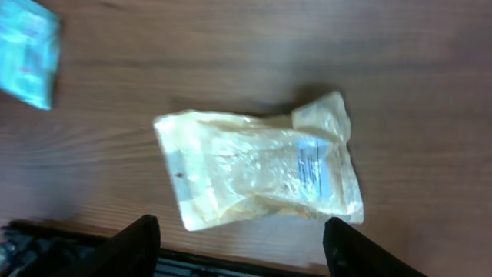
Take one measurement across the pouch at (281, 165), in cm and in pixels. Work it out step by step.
Actual size ~ 21.8 cm
Edge pixels: (171, 180), (349, 156)
Size in pixels = sqrt((349 - 171)**2 + (180 - 156)**2) = 180 px
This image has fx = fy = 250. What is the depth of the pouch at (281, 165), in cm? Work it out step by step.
Depth = focal length * actual size / size in pixels = 250 * 21.8 / 180 = 30.3 cm
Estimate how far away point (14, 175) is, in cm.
44.1
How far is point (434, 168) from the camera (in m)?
0.272
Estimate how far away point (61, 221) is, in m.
0.450
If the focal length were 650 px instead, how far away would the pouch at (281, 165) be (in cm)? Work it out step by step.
Depth = focal length * actual size / size in pixels = 650 * 21.8 / 180 = 78.7 cm
